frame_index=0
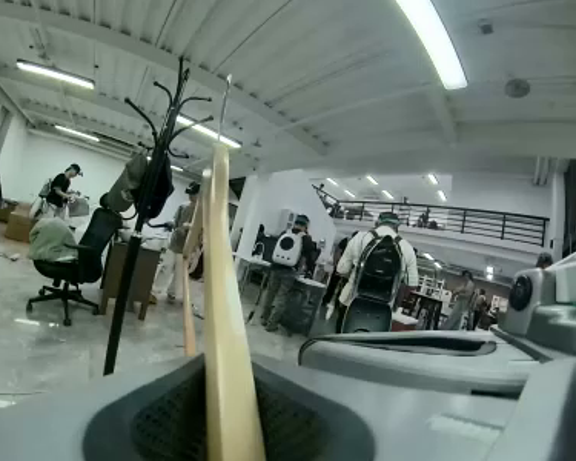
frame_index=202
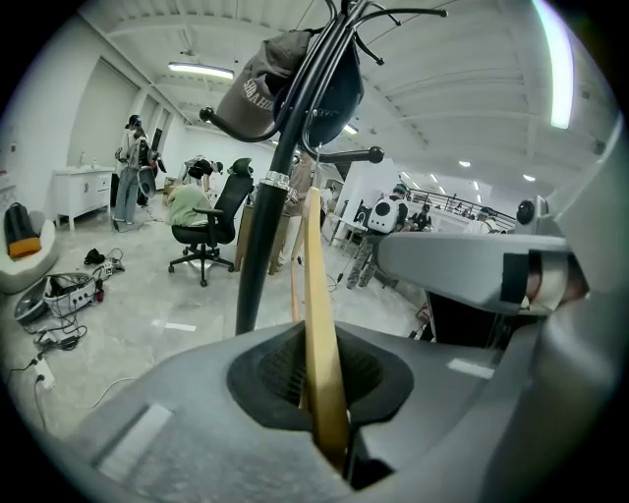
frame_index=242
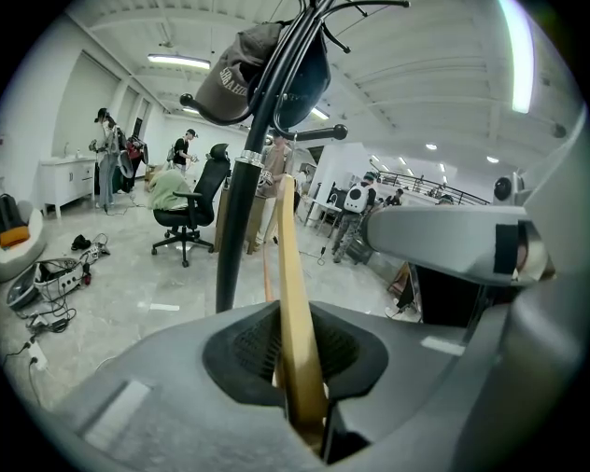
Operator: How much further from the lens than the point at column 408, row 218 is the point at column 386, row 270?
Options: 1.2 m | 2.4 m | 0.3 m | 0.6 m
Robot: 2.4 m
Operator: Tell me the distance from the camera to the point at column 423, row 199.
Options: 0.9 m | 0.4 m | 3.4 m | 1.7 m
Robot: 3.4 m
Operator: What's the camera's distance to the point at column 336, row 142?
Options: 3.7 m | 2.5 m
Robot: 3.7 m
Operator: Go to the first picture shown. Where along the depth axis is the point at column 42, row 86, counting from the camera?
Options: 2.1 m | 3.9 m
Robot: 2.1 m
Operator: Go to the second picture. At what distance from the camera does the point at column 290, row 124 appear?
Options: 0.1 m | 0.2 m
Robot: 0.2 m
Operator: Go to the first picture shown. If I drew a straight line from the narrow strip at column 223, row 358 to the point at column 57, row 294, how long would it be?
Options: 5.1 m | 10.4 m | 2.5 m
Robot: 2.5 m
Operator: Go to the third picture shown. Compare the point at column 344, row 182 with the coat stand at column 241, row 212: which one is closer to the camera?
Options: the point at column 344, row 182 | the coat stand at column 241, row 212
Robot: the coat stand at column 241, row 212
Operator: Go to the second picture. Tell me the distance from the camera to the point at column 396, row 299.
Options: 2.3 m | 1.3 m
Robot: 2.3 m
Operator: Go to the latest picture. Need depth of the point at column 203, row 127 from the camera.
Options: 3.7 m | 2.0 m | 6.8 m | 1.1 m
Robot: 3.7 m
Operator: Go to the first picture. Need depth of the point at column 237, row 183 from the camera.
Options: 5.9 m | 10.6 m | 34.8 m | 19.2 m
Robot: 5.9 m
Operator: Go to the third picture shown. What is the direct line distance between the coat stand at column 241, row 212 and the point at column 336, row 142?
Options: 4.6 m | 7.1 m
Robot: 4.6 m
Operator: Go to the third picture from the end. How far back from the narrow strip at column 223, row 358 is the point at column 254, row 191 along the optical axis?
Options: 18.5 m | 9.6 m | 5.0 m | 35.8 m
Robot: 5.0 m
